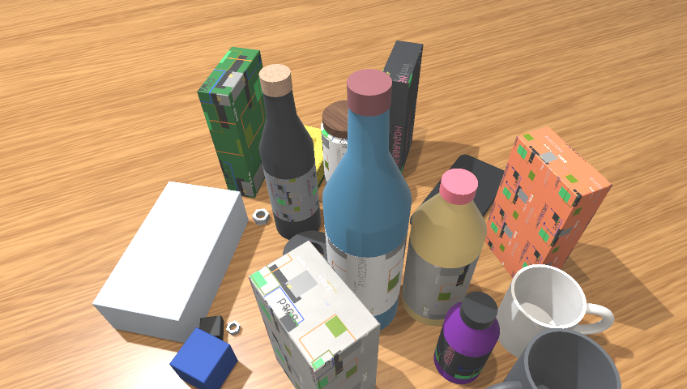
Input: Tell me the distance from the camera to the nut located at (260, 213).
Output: 614 millimetres
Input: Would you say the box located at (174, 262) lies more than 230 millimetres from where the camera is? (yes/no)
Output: yes
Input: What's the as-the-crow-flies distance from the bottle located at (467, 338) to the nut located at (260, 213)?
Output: 321 millimetres
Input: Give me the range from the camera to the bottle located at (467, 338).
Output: 402 millimetres
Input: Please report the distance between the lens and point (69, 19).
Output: 992 millimetres
